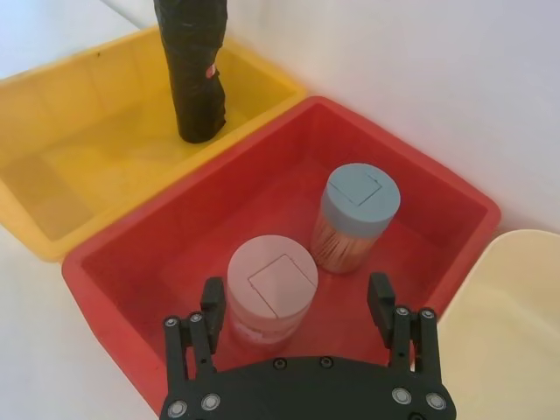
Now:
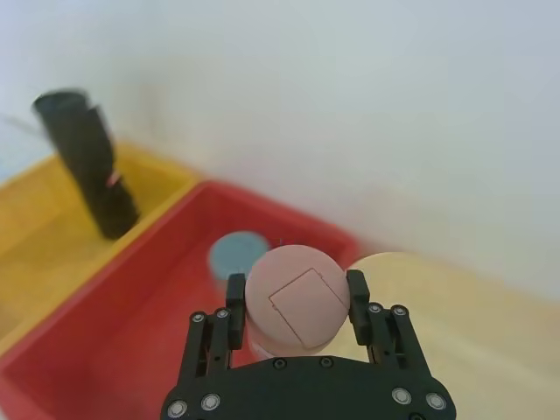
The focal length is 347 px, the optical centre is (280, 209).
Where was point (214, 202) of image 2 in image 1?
[321, 124]
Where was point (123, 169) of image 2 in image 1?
[219, 63]
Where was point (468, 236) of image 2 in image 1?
out of view
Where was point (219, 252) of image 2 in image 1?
[338, 182]
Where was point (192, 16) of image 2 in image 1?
out of view
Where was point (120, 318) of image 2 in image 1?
[197, 232]
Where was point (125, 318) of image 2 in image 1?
[201, 233]
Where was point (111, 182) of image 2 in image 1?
[211, 72]
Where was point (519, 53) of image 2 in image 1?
out of view
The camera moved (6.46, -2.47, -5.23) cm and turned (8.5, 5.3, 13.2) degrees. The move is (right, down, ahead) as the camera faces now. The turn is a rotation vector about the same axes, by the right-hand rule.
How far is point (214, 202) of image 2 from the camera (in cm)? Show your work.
Same point in image 1: (321, 124)
Lens distortion: small
Without the rotation = (321, 124) rotated by (-8.5, -5.3, -13.2) degrees = (274, 174)
Shift in x = 274 - 214 = 60 px
Pixels from centre = 274 - 280 = -6 px
Depth = (focal length × move right - pixels from centre × move ahead) / shift = (347 × 6.46 - (-6) × (-5.23)) / 60 = (2241.62 - 31.38) / 60 = 2210.24 / 60 = 36.8 cm
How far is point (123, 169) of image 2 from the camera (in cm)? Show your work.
Same point in image 1: (219, 63)
Lens distortion: small
Without the rotation = (219, 63) rotated by (-8.5, -5.3, -13.2) degrees = (164, 138)
Shift in x = 164 - 123 = 41 px
Pixels from centre = 164 - 280 = -116 px
Depth = (focal length × move right - pixels from centre × move ahead) / shift = (347 × 6.46 - (-116) × (-5.23)) / 41 = (2241.62 - 606.68) / 41 = 1634.94 / 41 = 39.9 cm
